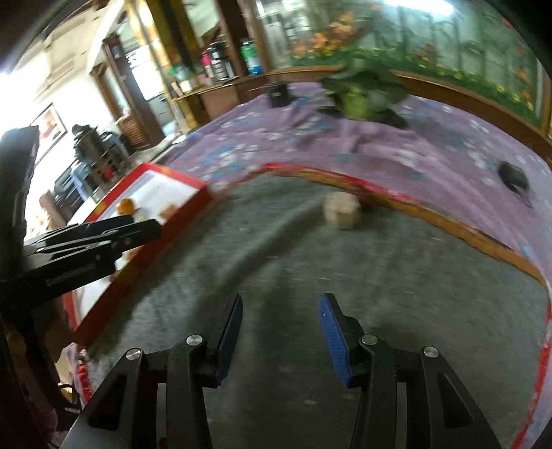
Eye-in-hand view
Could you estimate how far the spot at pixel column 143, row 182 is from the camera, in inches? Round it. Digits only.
14
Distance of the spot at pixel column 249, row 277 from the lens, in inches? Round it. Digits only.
7
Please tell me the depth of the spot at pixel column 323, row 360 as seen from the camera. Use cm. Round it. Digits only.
12
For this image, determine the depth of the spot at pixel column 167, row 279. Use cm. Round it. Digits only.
18
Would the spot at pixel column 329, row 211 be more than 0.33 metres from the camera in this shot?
no
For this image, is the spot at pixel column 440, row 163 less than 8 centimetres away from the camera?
no
